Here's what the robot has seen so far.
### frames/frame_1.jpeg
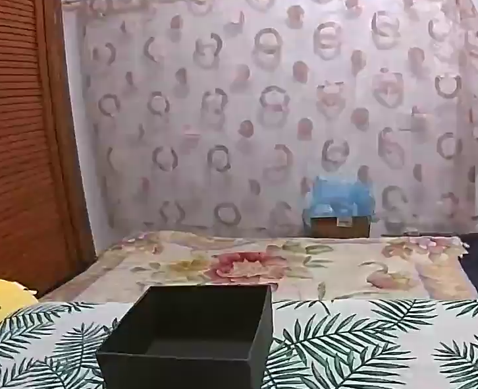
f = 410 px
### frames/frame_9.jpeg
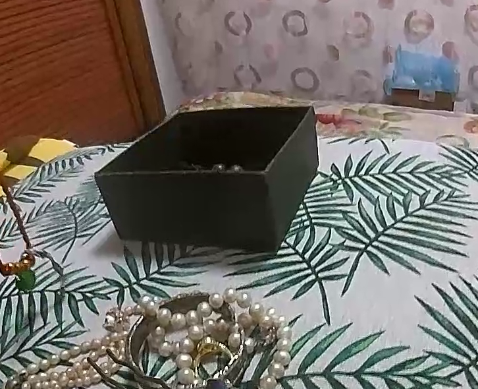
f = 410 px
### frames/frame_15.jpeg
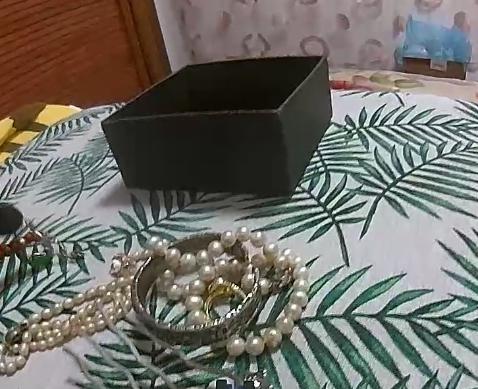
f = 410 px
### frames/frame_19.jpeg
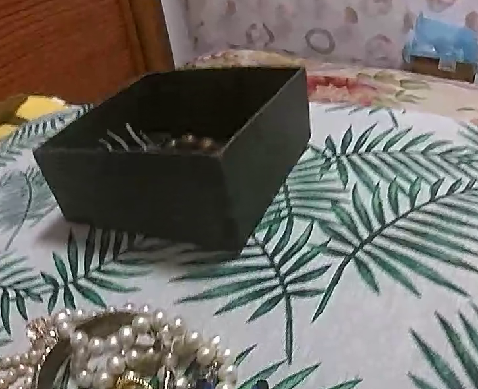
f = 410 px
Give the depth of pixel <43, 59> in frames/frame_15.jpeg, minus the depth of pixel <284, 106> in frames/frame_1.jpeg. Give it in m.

-1.14

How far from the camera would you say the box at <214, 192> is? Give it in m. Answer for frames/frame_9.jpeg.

0.24

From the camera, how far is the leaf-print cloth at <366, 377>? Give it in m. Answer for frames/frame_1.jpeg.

0.31

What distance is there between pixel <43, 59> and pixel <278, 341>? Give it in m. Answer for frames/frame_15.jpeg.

1.13

